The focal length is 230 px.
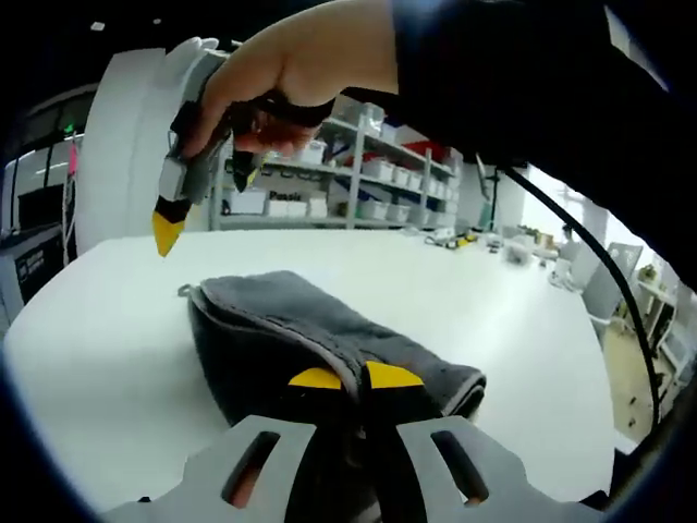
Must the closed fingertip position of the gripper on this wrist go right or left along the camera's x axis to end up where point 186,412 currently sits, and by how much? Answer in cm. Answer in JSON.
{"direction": "left", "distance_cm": 11.9}

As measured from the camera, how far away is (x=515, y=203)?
4770 mm

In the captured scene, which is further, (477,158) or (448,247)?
(477,158)

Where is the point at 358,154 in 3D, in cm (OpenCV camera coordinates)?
(7.1, -123.5, 245.9)

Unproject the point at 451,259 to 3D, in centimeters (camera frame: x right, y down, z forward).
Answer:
(36.1, -0.7, 79.1)

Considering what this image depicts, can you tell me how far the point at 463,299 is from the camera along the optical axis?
0.409 meters

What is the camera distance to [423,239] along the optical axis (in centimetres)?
127.9

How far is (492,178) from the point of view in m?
1.821

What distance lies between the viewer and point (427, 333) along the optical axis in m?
0.276

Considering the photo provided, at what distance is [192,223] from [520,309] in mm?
2681

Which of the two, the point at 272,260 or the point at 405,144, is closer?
the point at 272,260

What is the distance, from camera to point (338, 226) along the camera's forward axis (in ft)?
10.561

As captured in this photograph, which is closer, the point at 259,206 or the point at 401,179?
the point at 259,206

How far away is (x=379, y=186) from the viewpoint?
3775 mm

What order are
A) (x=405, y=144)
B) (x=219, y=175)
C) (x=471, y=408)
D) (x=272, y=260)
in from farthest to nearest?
(x=405, y=144)
(x=219, y=175)
(x=272, y=260)
(x=471, y=408)

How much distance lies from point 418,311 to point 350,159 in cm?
319.1

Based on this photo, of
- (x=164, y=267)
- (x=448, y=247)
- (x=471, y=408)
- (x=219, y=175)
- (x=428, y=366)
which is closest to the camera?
(x=471, y=408)

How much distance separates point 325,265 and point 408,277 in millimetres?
194

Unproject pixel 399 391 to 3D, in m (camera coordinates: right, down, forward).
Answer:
(0.018, 0.050, 0.078)

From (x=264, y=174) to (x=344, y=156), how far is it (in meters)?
1.215

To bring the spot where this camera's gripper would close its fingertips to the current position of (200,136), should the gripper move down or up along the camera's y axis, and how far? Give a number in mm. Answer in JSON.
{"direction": "up", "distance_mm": 136}

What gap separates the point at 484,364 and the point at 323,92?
28.9 centimetres

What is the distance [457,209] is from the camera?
216.38 inches

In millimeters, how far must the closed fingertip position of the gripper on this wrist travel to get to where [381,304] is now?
234

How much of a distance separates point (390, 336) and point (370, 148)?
11.121 feet

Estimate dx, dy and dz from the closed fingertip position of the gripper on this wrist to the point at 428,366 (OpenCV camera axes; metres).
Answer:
(0.066, 0.038, 0.049)

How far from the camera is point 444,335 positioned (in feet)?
0.903
